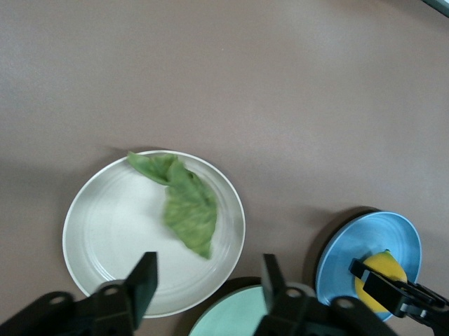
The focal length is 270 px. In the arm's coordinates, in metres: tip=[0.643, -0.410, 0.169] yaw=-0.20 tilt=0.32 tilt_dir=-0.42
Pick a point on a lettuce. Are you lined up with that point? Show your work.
Lettuce: pixel (186, 206)
Where the gripper would land: (177, 208)
Gap right in the image ≈ 0.009 m
Gap up in the image ≈ 0.002 m
Image right, in the arm's axes = (cos(yaw), sin(yaw)) = (cos(-0.20), sin(-0.20)) = (0.980, -0.199)
Image up, in the arm's axes = (-sin(yaw), cos(yaw)) = (0.199, 0.980)
Move = gap right · image right + gap up · image up = 0.009 · (0.980, -0.199) + 0.002 · (0.199, 0.980) = (0.009, 0.000) m
New position = tip + move = (0.643, -0.410) + (0.009, 0.000) = (0.652, -0.410) m
Distance to move = √(0.009² + 0.000²) = 0.009 m
Lined up (within 0.02 m)? 0.009 < 0.02, so yes
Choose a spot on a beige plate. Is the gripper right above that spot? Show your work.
Beige plate: pixel (106, 239)
Where the gripper would land: (177, 208)
Gap right in the image ≈ -0.078 m
Gap up in the image ≈ -0.033 m
Image right, in the arm's axes = (cos(yaw), sin(yaw)) = (cos(-0.20), sin(-0.20)) = (0.980, -0.199)
Image up, in the arm's axes = (-sin(yaw), cos(yaw)) = (0.199, 0.980)
Move = gap right · image right + gap up · image up = -0.078 · (0.980, -0.199) + (-0.033) · (0.199, 0.980) = (-0.083, -0.017) m
New position = tip + move = (0.643, -0.410) + (-0.083, -0.017) = (0.560, -0.427) m
Distance to move = √((-0.083)² + (-0.017)²) = 0.085 m
Lined up (within 0.02 m)? 0.085 ≥ 0.02, so no
